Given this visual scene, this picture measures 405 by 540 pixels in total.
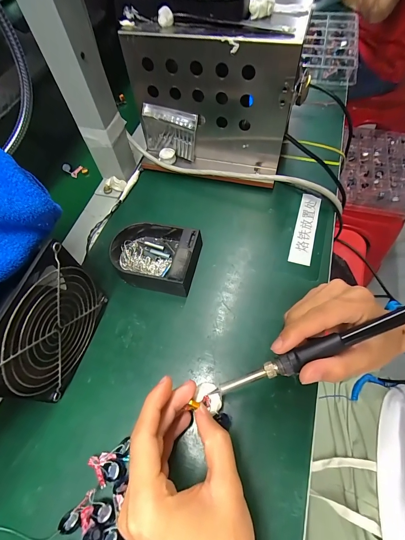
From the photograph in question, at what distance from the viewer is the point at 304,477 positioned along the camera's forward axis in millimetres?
236

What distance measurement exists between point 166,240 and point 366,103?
41.99 inches

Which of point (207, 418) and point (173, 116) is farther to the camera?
point (173, 116)

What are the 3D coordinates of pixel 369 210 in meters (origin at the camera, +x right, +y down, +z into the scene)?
(0.455, -0.162, 0.763)

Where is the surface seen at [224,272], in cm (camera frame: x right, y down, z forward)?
(2.6, 0.3, 33.6)

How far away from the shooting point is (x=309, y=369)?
0.219m

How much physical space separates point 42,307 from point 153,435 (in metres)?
0.133

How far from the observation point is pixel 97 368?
288mm

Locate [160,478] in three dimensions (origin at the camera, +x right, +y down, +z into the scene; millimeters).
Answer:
(-26, 129, 173)

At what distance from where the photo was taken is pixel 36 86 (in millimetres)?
427

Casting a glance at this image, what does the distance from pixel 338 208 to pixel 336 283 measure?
162 millimetres

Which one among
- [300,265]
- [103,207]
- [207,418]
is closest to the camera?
[207,418]

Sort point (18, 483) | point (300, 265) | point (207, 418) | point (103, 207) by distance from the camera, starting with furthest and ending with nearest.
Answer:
point (103, 207) > point (300, 265) > point (18, 483) > point (207, 418)

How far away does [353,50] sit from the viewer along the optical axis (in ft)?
1.788

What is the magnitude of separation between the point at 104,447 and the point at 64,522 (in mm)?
55

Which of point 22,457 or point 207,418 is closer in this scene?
point 207,418

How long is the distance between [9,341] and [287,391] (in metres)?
0.237

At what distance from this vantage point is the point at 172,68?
1.059 ft

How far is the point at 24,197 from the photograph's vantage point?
0.204 metres

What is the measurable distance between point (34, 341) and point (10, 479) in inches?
5.29

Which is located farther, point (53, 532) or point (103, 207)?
point (103, 207)

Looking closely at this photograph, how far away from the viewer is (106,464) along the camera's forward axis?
24.3cm

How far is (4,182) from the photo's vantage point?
7.84 inches
